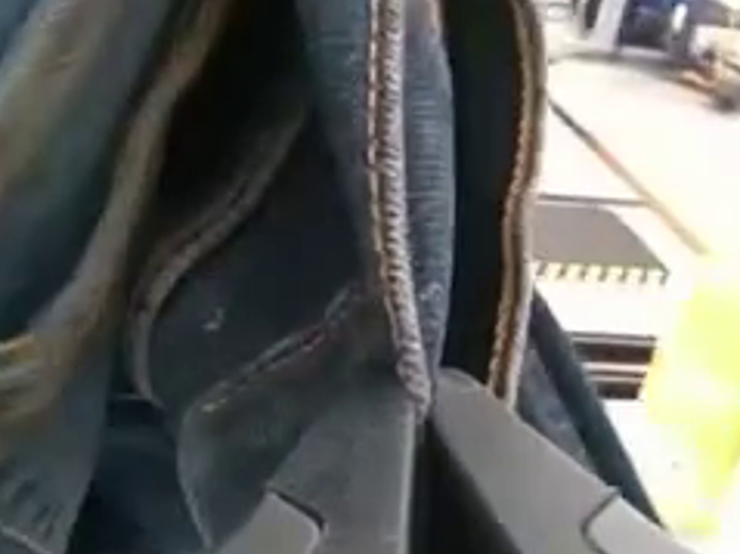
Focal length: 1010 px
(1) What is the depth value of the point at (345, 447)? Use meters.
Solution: 0.084 meters
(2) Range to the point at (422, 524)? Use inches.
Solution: 3.4 inches
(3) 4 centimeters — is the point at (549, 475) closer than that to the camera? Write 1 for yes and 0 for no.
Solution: 0
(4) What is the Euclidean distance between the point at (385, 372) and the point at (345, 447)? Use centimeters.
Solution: 1.9 centimeters
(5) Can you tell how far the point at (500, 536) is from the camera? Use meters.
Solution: 0.070 meters
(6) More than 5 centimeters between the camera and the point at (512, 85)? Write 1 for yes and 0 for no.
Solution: 1
